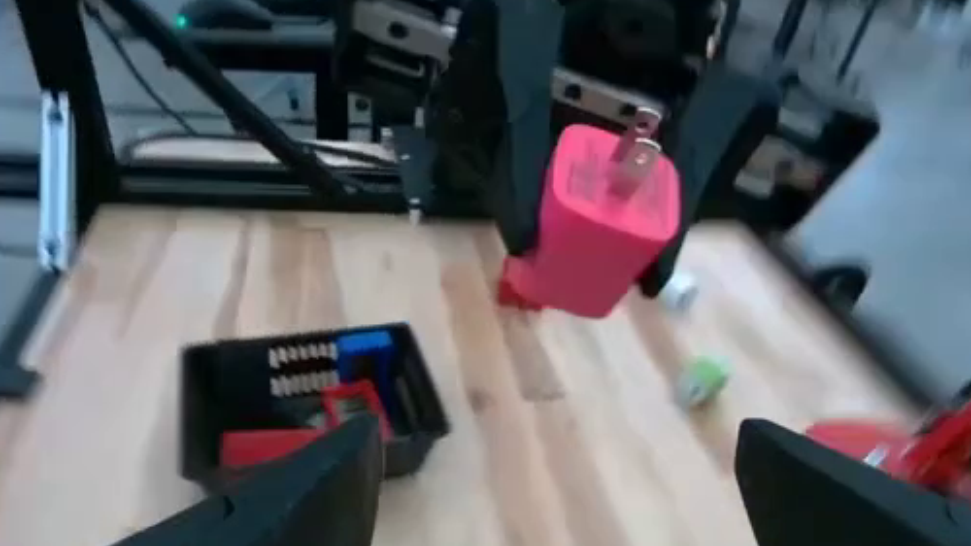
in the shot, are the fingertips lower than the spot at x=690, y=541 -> No
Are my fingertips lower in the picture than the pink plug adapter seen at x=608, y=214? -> Yes
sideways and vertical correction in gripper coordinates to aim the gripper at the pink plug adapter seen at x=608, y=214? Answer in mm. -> Right: 14 mm, up: 30 mm
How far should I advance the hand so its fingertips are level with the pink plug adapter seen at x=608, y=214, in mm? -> Roughly 54 mm
